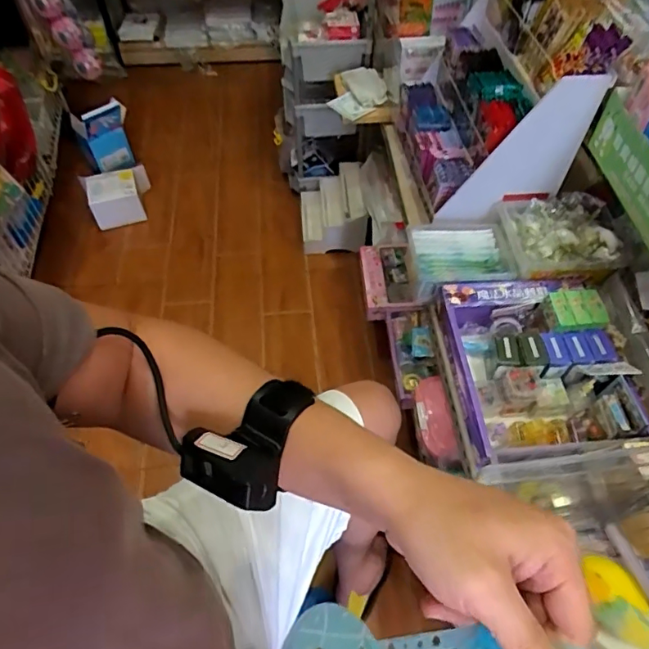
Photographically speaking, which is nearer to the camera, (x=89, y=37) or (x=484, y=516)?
(x=484, y=516)

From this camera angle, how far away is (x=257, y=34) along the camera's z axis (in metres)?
2.063

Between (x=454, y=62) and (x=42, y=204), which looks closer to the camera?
(x=454, y=62)

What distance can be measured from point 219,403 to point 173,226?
1466 millimetres

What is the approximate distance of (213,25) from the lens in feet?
6.465

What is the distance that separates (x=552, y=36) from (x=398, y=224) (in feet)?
1.906

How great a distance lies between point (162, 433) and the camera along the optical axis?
1.288 ft

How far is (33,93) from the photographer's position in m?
1.435

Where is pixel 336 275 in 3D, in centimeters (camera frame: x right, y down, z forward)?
(3.9, -15.7, 157.3)

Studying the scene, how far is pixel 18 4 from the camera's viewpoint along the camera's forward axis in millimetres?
1282

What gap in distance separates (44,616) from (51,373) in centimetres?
14.1

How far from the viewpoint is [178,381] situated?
1.206 feet

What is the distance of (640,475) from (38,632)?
628 mm

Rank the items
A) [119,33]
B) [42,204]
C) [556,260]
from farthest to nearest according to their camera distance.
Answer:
[119,33] > [42,204] > [556,260]

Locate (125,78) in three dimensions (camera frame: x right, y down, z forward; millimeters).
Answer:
(-777, -966, 1935)

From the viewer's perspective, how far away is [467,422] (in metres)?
0.775

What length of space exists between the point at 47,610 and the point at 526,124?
0.859 metres

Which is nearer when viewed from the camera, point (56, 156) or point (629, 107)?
point (629, 107)

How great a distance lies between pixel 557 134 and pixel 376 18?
2.405 ft

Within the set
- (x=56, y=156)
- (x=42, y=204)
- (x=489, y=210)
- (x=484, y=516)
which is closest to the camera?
(x=484, y=516)

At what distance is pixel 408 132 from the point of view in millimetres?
1090

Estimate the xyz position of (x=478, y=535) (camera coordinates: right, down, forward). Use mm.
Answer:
(81, 111, 271)

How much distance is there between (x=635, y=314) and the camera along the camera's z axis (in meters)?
0.823
